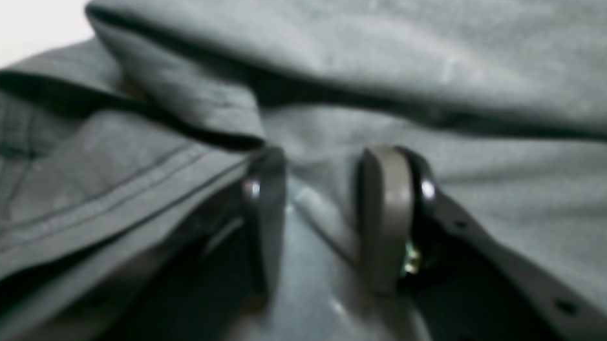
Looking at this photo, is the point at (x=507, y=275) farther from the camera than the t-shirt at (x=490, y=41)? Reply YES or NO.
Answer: NO
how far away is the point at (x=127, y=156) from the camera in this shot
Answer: 11.9cm
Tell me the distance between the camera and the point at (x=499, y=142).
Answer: 11.6cm
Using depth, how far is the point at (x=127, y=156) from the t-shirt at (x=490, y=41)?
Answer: 13.0cm
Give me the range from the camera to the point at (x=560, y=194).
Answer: 11.2cm
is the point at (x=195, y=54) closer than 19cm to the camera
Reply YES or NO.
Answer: YES
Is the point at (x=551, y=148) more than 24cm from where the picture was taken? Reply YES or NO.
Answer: NO
